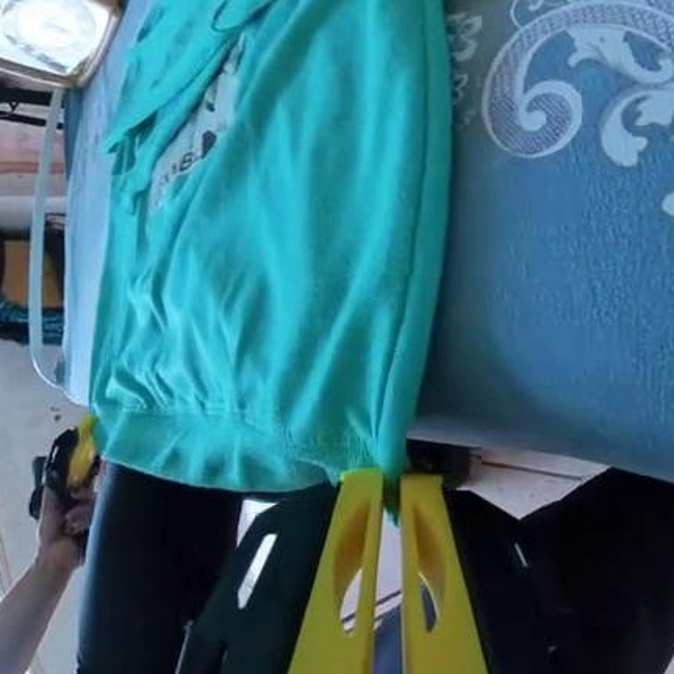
The range from the camera to the surface at column 543, row 408 is 195 mm.
Between the surface at column 2, row 477 and the surface at column 280, row 158, the lens is nearest to the surface at column 280, row 158.
The surface at column 247, row 139 sits 383 mm from the camera.
The distance between the lens and the surface at column 96, row 236 is 1065 mm.
Out of the surface at column 651, row 390 and the surface at column 244, row 193, the one further from the camera is the surface at column 244, row 193.
